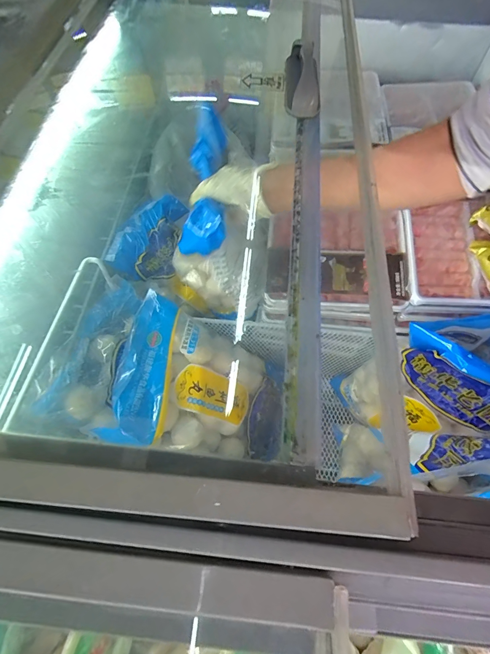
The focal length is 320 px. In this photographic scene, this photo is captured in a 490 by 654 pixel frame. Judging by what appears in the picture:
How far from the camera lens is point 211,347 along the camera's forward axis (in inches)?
21.11

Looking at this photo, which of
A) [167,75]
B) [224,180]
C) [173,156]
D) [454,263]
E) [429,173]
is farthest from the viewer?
[167,75]

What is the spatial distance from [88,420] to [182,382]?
134mm

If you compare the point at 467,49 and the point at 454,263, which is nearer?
the point at 454,263

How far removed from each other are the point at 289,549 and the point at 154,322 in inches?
15.49

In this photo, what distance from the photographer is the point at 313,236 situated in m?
0.287

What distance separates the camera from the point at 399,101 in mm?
691

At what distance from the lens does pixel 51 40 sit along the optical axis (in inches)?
18.51

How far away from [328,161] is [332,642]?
39.0cm

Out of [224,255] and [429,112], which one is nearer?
[224,255]

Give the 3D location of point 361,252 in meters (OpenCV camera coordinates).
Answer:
(0.177, -0.113, 0.489)

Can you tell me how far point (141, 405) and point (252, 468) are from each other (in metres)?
0.289

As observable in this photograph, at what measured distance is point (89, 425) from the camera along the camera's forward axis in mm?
423

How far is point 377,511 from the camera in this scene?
0.186m

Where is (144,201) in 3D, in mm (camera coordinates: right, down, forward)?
(-192, -239, 612)

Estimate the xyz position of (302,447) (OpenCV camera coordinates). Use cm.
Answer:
(3.8, 8.0, 21.2)

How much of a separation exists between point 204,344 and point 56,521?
1.168 feet

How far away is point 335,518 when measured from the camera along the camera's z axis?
184 mm

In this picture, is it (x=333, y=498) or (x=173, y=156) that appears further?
(x=173, y=156)

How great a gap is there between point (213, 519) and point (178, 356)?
1.154 feet

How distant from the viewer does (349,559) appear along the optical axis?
0.572 ft

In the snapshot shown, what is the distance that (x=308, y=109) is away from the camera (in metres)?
0.344

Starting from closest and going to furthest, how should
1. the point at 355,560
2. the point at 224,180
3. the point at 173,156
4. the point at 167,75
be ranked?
the point at 355,560 → the point at 224,180 → the point at 173,156 → the point at 167,75
